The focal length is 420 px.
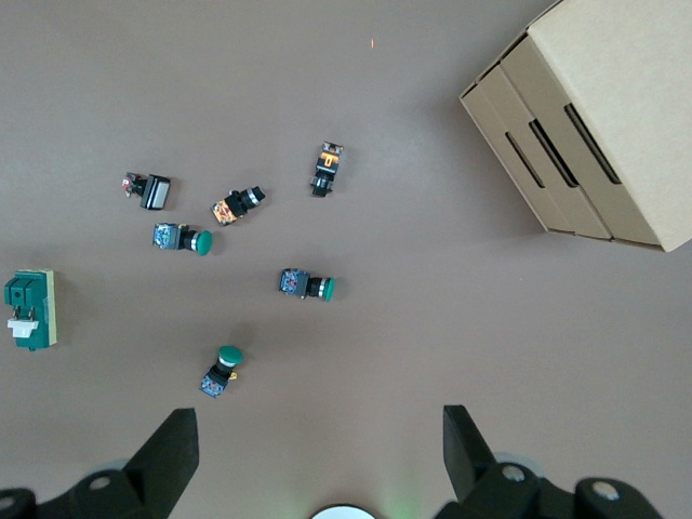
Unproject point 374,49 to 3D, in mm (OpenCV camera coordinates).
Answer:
(37, -302, 593)

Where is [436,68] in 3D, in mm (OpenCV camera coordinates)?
(125, -275, 595)

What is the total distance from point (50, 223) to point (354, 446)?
0.60 meters

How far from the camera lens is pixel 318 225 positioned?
0.63 meters

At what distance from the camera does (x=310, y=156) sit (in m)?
0.62

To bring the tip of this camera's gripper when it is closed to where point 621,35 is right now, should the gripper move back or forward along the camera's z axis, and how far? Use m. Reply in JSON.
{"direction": "forward", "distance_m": 0.191}

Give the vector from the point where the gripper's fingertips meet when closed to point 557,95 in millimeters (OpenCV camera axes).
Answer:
(203, -212, 218)

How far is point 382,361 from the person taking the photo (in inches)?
26.19

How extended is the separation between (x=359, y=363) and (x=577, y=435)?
0.38m

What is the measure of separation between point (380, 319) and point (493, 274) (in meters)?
0.19

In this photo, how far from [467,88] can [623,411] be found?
0.56 m

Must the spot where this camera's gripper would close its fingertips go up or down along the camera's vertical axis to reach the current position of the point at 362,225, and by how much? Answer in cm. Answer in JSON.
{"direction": "up", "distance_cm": 11.4}

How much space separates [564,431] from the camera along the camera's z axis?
26.68 inches

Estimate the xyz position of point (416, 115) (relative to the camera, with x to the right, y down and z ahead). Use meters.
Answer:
(0.099, -0.212, 0.606)

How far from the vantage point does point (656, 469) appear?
26.94 inches

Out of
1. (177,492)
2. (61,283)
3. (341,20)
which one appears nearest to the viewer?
(177,492)

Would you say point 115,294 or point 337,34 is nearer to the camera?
point 337,34

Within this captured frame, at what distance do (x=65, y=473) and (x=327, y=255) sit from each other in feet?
1.93

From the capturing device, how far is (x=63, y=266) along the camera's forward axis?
652 millimetres

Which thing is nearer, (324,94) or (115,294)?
(324,94)

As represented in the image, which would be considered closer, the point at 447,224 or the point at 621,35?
the point at 621,35

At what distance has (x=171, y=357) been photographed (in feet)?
2.20

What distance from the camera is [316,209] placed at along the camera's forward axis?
2.067 feet

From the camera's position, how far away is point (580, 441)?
2.230ft

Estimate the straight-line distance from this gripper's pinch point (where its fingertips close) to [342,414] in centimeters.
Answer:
55.1

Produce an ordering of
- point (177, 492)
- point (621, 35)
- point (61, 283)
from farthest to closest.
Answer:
point (61, 283)
point (621, 35)
point (177, 492)

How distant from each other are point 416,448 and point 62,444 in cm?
59.7
